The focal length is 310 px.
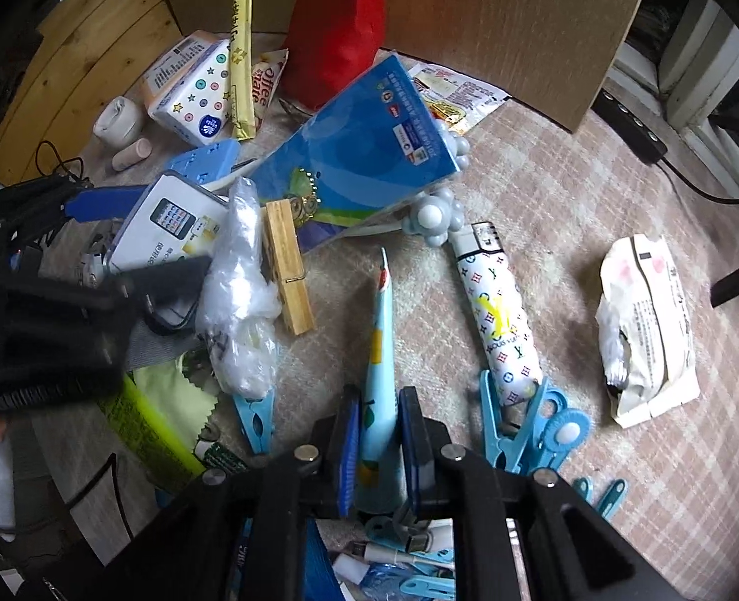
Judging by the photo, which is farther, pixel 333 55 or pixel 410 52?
pixel 410 52

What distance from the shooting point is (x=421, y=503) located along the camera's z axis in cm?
5.9

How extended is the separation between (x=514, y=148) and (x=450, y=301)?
0.311 feet

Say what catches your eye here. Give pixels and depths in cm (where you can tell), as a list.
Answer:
- checked tabletop (553, 192): 13.2 cm
- large blue clip (533, 426): 10.1 cm
- blue booklet (359, 152)
- wooden clothespin (287, 267): 12.1 cm
- crumpled white packet (647, 326)
- patterned lighter (498, 311): 11.9 cm

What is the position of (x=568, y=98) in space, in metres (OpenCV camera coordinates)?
(0.109, -0.114, 0.116)

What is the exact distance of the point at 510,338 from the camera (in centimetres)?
11.6

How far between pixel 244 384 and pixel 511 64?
0.21 m

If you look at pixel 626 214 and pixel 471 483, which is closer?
pixel 471 483

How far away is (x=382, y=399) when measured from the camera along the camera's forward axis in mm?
100

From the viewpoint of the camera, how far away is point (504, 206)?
136mm

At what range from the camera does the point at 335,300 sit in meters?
0.14

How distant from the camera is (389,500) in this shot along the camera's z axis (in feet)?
0.29

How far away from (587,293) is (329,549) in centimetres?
18.2

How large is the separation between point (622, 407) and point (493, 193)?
0.408ft

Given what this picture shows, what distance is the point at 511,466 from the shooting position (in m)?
0.10

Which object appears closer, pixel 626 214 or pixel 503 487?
pixel 503 487

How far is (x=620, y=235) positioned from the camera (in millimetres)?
121

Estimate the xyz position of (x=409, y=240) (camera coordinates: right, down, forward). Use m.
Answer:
(0.019, -0.028, 0.141)
